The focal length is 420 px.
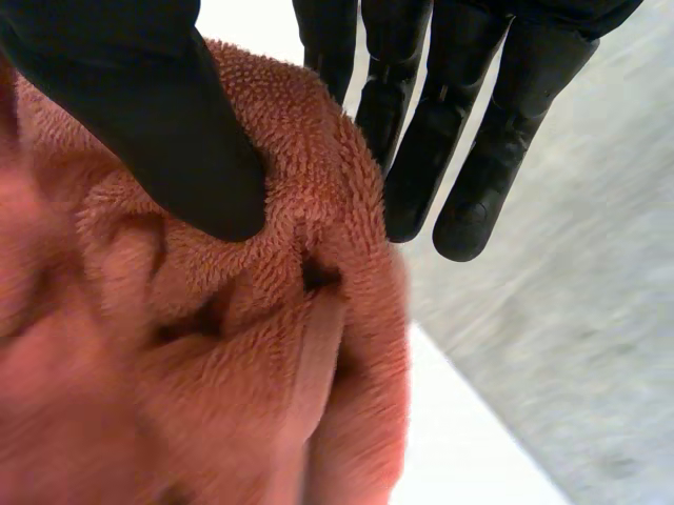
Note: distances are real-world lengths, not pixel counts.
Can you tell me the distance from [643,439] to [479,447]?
17.4 cm

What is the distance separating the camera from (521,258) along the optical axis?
540 millimetres

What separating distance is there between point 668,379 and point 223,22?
78.1 cm

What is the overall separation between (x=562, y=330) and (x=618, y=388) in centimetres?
8.0

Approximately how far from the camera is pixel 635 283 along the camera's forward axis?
0.464 m

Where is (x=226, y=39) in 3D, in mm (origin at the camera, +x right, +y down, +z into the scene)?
(-181, -357, 701)

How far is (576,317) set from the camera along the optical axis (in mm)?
490

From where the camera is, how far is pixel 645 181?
1.571 ft

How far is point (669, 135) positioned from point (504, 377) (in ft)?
1.126

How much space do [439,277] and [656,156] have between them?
0.294m

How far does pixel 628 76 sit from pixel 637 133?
0.078 m

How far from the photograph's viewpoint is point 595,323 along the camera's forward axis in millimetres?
478

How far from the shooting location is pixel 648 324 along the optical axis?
0.450 metres

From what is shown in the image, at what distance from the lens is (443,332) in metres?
0.578

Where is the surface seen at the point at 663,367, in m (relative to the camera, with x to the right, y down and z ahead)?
(0.350, 0.126, 0.435)

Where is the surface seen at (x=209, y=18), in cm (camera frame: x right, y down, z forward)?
(-20.2, -37.5, 66.9)

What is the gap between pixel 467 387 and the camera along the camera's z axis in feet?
1.738

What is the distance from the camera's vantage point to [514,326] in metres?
0.527
